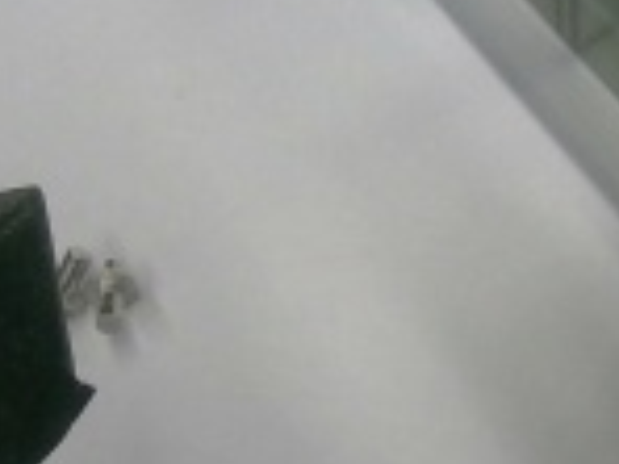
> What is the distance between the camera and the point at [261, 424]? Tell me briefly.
That's 16.0cm.
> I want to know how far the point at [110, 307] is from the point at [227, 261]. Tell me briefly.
I'd say 2.3cm.
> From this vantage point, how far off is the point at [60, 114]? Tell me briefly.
Estimated at 19.7cm.
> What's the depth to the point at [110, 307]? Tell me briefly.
Approximately 17.4cm.
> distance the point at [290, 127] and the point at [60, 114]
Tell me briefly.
Approximately 5.0cm.
